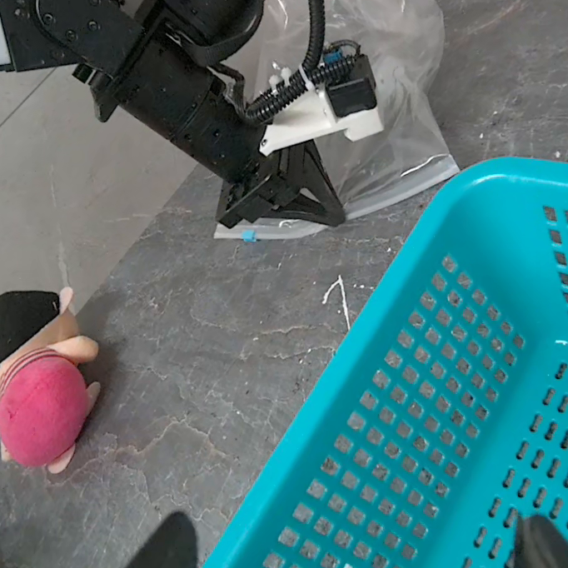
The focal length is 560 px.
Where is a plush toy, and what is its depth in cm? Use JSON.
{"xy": [22, 351], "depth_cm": 53.1}
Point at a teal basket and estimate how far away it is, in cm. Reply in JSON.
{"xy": [521, 386], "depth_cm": 31.1}
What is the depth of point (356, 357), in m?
0.255
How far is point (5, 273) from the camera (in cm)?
67.8
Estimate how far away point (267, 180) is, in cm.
39.8
